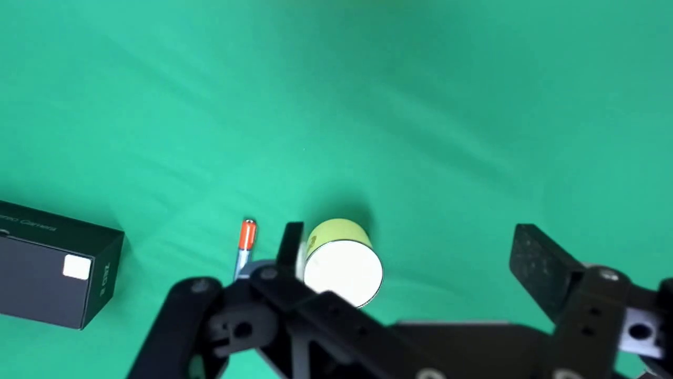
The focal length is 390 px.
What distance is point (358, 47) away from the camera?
1.493 feet

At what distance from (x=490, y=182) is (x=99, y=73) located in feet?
1.643

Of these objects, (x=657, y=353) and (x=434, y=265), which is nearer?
(x=657, y=353)

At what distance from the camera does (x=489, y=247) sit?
54.8cm

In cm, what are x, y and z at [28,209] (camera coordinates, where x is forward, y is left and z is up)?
(48.1, 38.7, -2.2)

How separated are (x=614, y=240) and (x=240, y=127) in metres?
0.551

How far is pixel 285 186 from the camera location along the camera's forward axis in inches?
19.66

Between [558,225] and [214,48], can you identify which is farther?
[558,225]

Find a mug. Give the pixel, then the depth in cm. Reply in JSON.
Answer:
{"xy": [339, 230], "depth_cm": 46.5}

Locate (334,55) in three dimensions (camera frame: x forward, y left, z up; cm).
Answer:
(45.6, 0.6, 16.0)

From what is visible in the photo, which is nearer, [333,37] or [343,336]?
[343,336]

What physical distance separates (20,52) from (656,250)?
34.44 inches

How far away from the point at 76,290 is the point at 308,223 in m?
0.278

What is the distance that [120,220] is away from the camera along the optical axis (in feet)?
1.631

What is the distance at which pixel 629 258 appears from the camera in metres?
0.575

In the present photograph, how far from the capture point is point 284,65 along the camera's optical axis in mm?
455

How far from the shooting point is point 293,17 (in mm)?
440

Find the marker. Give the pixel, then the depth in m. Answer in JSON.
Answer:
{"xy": [247, 237], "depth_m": 0.502}

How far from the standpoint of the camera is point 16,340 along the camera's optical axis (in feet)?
1.756
